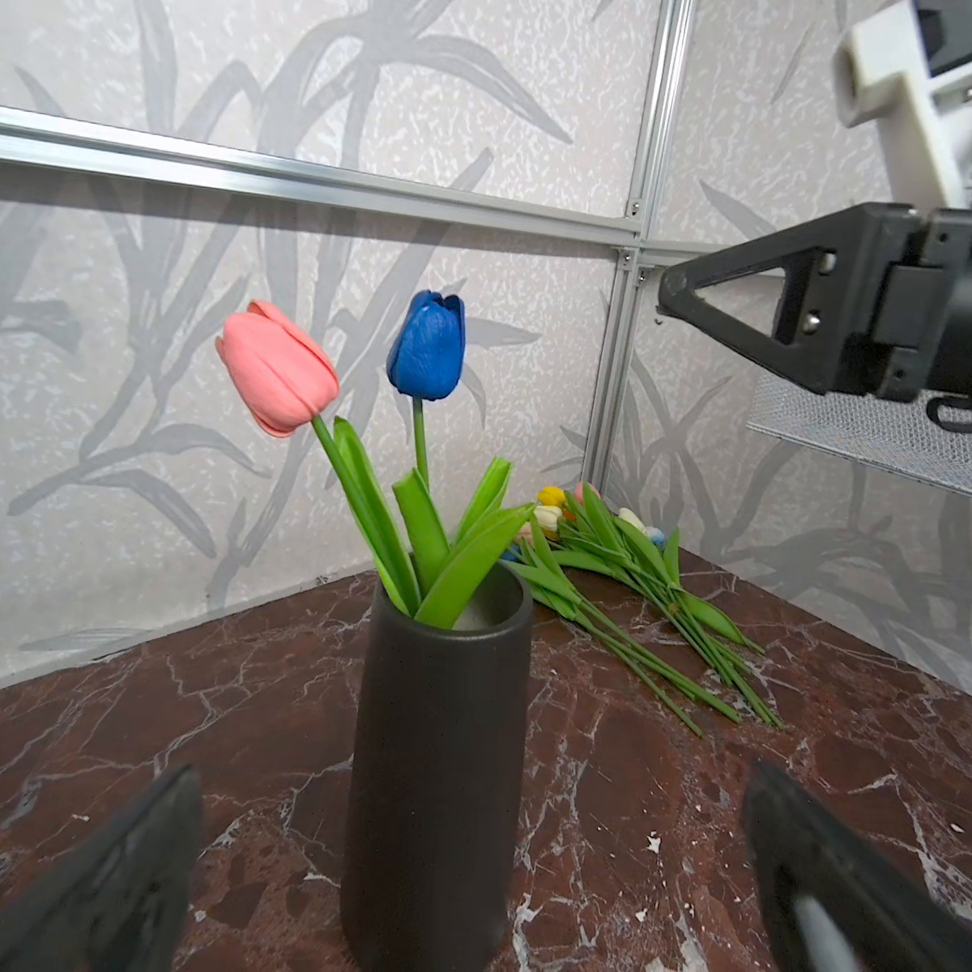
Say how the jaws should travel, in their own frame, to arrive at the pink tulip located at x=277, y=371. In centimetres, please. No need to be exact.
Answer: Left by 7 cm, up by 3 cm, forward by 14 cm.
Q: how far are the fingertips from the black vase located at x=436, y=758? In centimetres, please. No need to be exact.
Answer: Roughly 15 cm.
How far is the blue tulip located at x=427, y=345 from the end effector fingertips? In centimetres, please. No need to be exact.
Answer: Roughly 17 cm.
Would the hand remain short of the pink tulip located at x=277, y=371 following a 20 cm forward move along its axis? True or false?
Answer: False.
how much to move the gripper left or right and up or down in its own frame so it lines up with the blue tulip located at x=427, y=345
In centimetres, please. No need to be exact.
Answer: Left by 2 cm, up by 3 cm.
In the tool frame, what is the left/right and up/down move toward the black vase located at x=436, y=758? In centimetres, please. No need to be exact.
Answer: Left by 1 cm, down by 12 cm.
